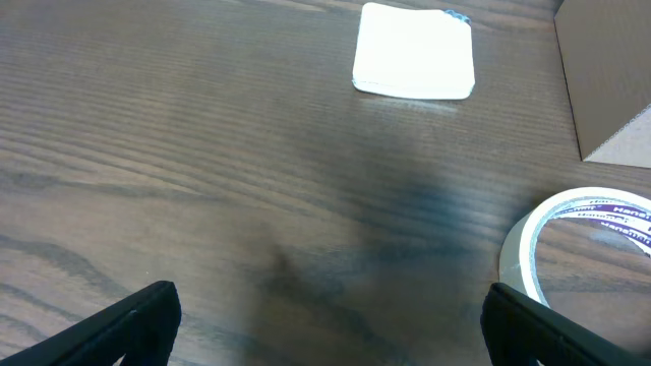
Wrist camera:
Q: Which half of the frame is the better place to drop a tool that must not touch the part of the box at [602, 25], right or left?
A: Left
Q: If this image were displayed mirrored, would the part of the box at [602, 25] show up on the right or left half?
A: Left
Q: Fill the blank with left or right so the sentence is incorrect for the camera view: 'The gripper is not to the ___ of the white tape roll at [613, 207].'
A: Left
